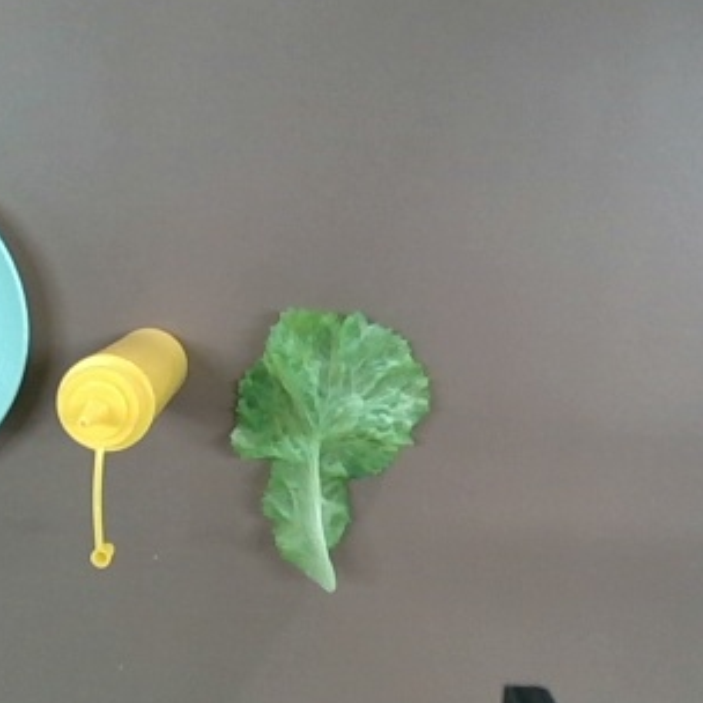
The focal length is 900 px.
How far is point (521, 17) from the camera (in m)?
0.532
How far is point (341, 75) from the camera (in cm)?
53.9
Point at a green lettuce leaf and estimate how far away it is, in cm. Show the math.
Location: (334, 398)
Edges: (269, 519), (374, 321)
Size in the image = sqrt((374 - 269)^2 + (519 - 321)^2) = 224 px
True size ≈ 14.2 cm
Depth = focal length * true size / size in the image = 900 * 14.2 / 224 = 57.1 cm
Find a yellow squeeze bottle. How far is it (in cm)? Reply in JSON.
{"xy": [119, 389], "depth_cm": 42.5}
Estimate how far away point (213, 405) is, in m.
0.576
